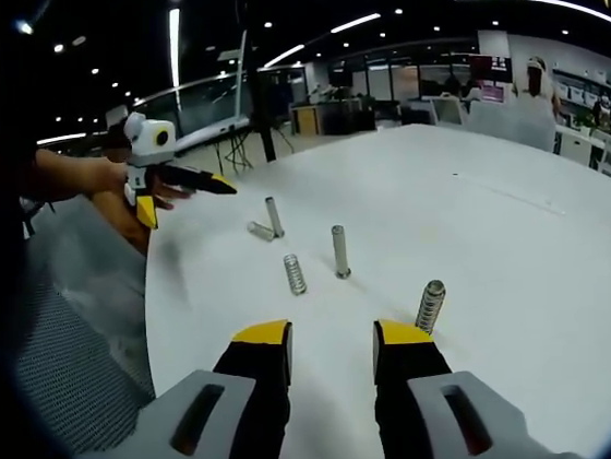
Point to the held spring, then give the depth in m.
not in this picture
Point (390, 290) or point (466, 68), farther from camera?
point (466, 68)
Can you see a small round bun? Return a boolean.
false
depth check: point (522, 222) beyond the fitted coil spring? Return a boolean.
true
